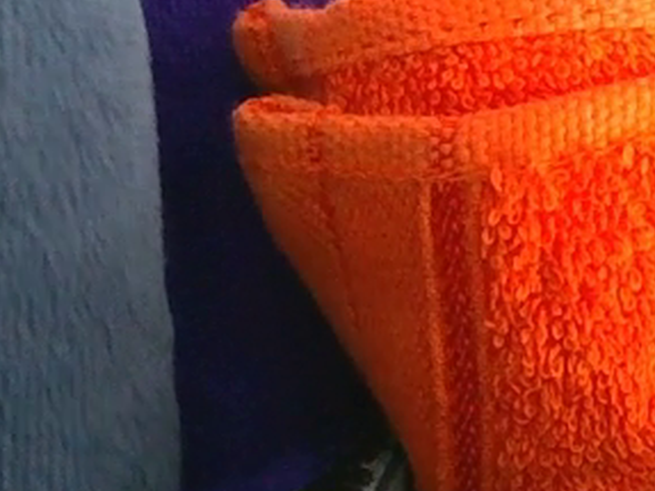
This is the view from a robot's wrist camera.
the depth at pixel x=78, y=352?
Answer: 8.7 cm
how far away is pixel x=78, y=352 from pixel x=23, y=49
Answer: 2.5 cm
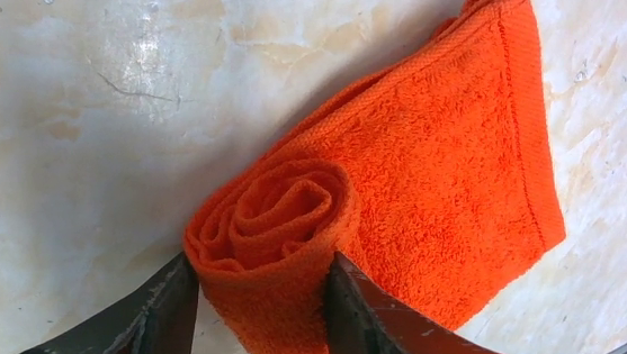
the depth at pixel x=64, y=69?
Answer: 10.5 cm
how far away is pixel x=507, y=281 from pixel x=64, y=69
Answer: 20.8 cm
